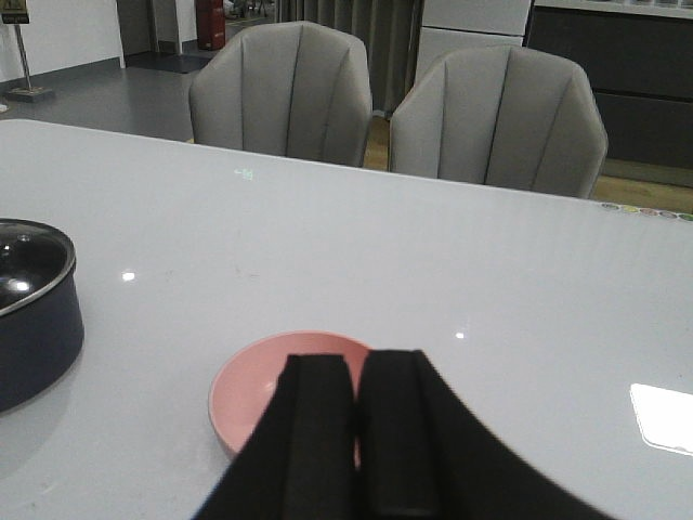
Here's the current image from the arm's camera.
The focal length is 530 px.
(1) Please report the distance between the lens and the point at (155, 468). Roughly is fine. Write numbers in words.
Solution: three hundred seventy-five millimetres
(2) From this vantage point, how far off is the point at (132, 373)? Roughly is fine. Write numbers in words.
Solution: four hundred fifty-seven millimetres
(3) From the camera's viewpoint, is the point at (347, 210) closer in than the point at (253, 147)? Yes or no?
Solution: yes
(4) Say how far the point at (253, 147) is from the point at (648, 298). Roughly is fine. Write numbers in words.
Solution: one thousand ninety millimetres
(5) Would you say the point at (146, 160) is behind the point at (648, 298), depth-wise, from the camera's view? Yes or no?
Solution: yes
